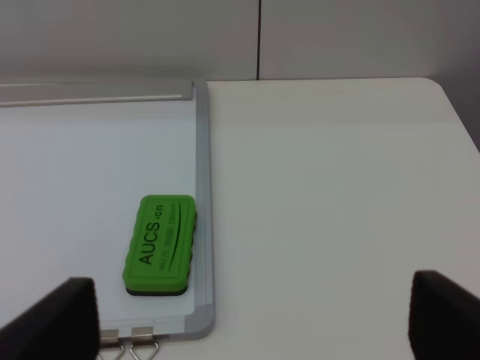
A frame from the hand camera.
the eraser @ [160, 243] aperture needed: 6.0cm
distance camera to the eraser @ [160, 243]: 44.3cm
